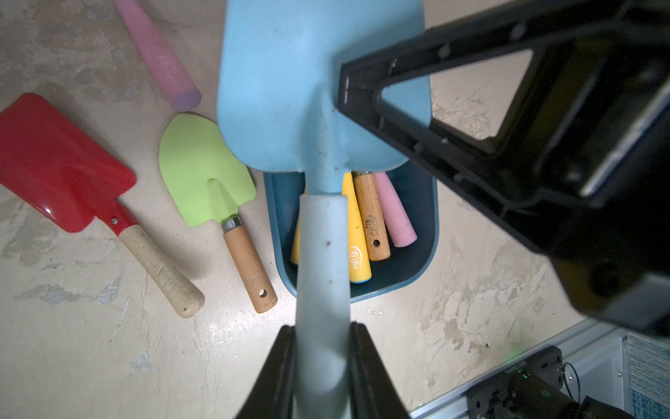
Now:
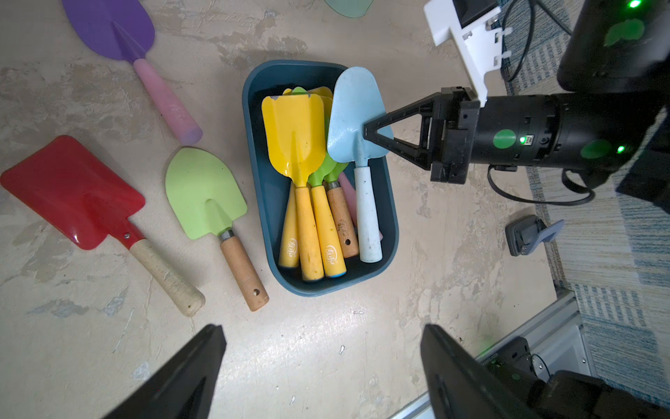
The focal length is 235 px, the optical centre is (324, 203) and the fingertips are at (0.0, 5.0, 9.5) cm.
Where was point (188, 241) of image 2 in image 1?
[187, 227]
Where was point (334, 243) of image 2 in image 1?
[359, 244]
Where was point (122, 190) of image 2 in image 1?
[107, 165]
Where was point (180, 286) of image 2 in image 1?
[175, 285]
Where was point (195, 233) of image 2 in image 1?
[194, 220]
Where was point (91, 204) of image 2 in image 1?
[72, 179]
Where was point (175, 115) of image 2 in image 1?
[164, 70]
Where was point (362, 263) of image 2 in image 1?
[390, 267]
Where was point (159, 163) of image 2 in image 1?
[152, 131]
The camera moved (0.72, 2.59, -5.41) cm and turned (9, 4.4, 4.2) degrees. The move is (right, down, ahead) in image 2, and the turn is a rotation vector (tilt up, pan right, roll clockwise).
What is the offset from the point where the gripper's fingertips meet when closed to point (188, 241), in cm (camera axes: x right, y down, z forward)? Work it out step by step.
Match in image 1: (187, 227)
Lens distortion: small
Corrected for the turn = (187, 227) rotated by (-9, -4.4, -4.2) degrees = (160, 279)
Shift in y = 279 - 241 = 38 px
Pixels from centre = 279 - 203 = 76 px
Depth = (focal length × move down - pixels from centre × move ahead) / shift = (235 × 2.59 - 76 × (-5.41)) / 38 = (608.65 - (-411.16)) / 38 = 1019.81 / 38 = 26.8 cm
Right of the camera ≈ -15.4 cm
Down from the camera ≈ 4.1 cm
Offset = (right, down, depth) - fingertips = (-15.4, 4.1, 26.8) - (0.0, 5.0, 9.5) = (-15.4, -0.9, 17.3) cm
Is that point where the fingertips would close? no
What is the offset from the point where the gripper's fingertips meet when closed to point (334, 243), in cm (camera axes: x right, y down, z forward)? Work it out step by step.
Match in image 1: (359, 244)
Lens distortion: small
Corrected for the turn = (359, 244) rotated by (-9, -4.4, -4.2) degrees = (346, 281)
Shift in y = 281 - 243 = 38 px
Pixels from centre = 281 - 203 = 78 px
Depth = (focal length × move down - pixels from centre × move ahead) / shift = (235 × 2.59 - 78 × (-5.41)) / 38 = (608.65 - (-421.98)) / 38 = 1030.63 / 38 = 27.1 cm
Right of the camera ≈ 1.2 cm
Down from the camera ≈ 4.3 cm
Offset = (right, down, depth) - fingertips = (1.2, 4.3, 27.1) - (0.0, 5.0, 9.5) = (1.2, -0.7, 17.6) cm
Is that point where the fingertips would close? no
